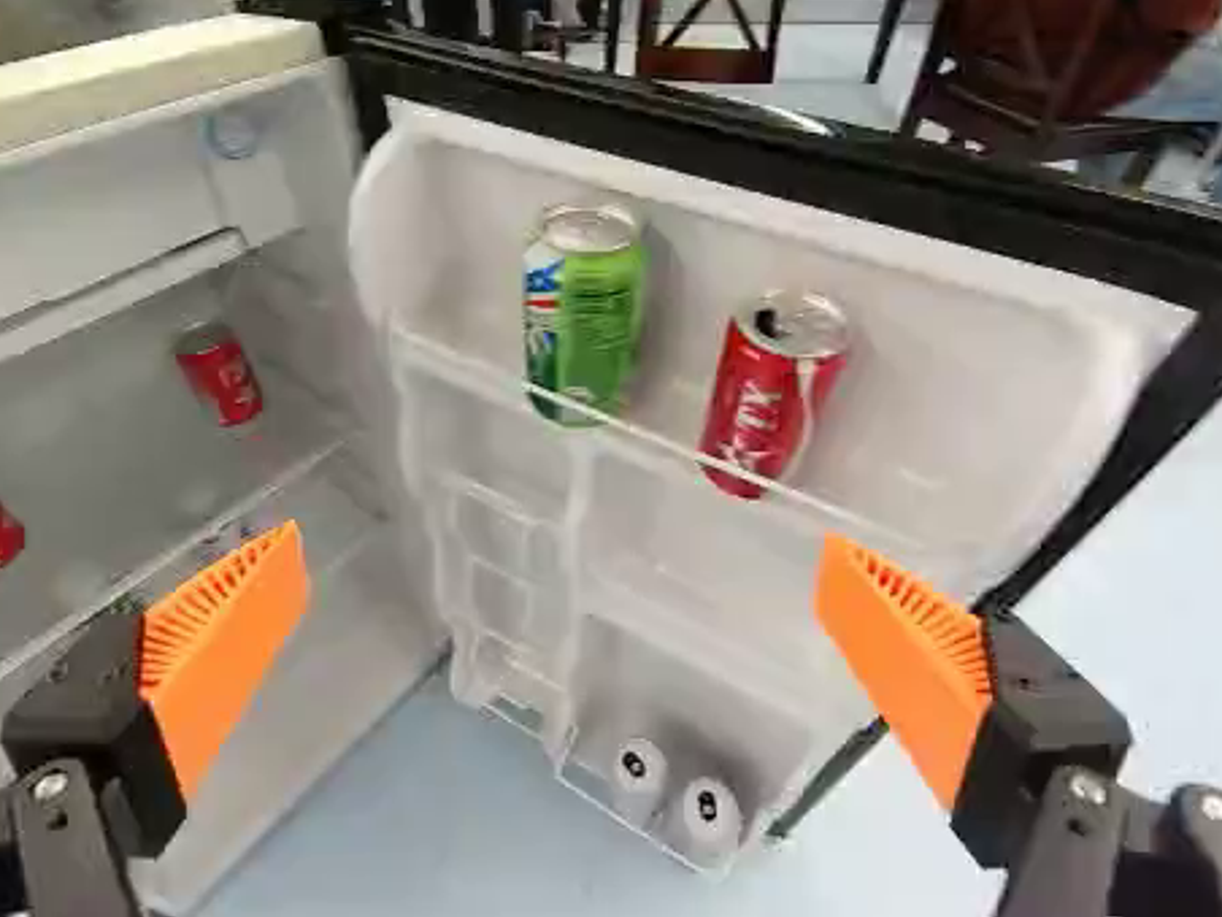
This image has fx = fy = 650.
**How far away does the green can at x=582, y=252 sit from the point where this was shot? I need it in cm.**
31.0 centimetres.

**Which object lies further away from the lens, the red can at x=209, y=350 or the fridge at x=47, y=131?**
The red can.

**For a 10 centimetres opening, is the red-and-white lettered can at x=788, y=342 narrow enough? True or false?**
True.

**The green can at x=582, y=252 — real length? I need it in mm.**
103 millimetres.

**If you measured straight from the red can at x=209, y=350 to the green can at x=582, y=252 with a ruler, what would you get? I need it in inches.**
18.6 inches.

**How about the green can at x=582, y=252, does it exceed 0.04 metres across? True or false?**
True.

